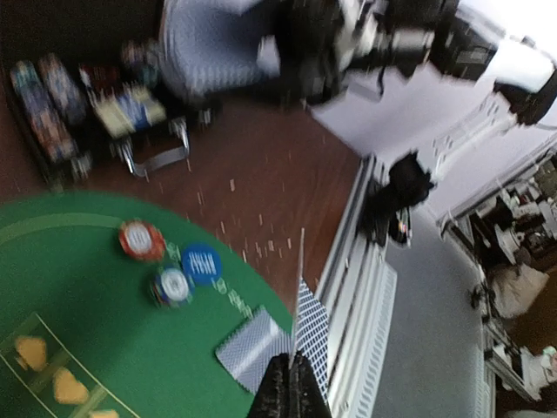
How much greater is the camera distance to the spot at (x=516, y=354) than to the spot at (x=220, y=346)? Answer: 14.5 in
How much greater is the camera distance to the spot at (x=365, y=154) than to the spot at (x=76, y=360)? Answer: 21.1 in
Estimate, in the real 3D scene, the distance from the spot at (x=472, y=275) to the spot at (x=505, y=248). Answer: 21.8 in
At what distance from the camera does the spot at (x=505, y=248) appear? Answer: 42.3 in
